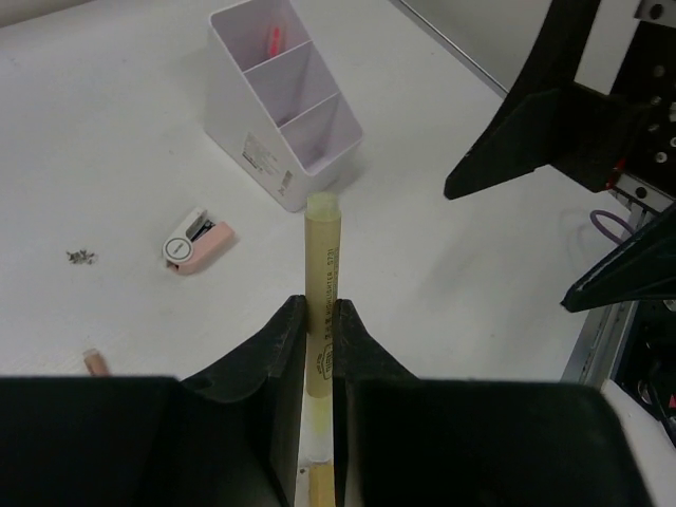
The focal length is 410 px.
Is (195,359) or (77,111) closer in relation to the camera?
(195,359)

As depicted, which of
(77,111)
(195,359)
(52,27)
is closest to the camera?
(195,359)

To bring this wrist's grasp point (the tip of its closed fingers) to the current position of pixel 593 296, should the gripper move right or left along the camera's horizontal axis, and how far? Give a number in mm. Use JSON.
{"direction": "right", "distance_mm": 110}

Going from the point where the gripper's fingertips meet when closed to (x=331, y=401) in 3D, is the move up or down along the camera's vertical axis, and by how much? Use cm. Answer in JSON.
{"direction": "down", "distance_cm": 3.9}

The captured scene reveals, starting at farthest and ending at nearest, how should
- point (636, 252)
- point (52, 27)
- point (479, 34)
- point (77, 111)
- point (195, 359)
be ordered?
point (479, 34) → point (52, 27) → point (77, 111) → point (195, 359) → point (636, 252)

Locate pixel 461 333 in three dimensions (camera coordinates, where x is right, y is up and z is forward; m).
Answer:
(0.138, -0.080, 0.447)

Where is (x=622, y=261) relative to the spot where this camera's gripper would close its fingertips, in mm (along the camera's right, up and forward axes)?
(118, 16, 10)

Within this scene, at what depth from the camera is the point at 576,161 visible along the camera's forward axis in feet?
0.78

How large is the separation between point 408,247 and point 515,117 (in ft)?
0.86

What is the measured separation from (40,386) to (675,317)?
67.9 centimetres

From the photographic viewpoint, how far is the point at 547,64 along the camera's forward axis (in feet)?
0.68

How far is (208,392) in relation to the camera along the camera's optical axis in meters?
0.07

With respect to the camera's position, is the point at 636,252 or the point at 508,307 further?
the point at 508,307

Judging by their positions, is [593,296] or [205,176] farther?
[205,176]

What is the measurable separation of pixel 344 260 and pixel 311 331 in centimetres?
29.6

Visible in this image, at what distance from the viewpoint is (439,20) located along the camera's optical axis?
2.450ft

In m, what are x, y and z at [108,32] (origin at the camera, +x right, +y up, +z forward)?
(-0.257, 0.260, 0.465)

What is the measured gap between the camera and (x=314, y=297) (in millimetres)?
136

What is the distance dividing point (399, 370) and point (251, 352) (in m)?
0.03

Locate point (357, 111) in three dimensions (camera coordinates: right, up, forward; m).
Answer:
(0.031, 0.195, 0.541)

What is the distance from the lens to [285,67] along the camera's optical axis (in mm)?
395

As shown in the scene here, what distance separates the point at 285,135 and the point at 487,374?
0.32 meters

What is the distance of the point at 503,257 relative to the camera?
1.689ft

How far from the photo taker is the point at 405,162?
53.0 centimetres

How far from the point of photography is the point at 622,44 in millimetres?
624

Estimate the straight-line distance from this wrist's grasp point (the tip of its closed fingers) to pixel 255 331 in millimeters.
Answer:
241

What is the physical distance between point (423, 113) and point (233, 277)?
36.7cm
